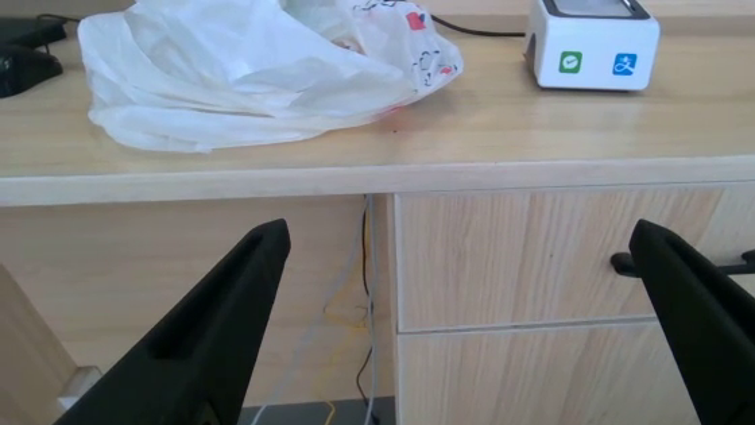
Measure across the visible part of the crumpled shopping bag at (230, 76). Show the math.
Actual span ≈ 28.0 cm
Edges: (86, 76), (457, 76)
Span in pixels = 457 - 86 = 371 px
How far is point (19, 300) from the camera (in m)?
0.876
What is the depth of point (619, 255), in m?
0.348
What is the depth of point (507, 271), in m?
0.356
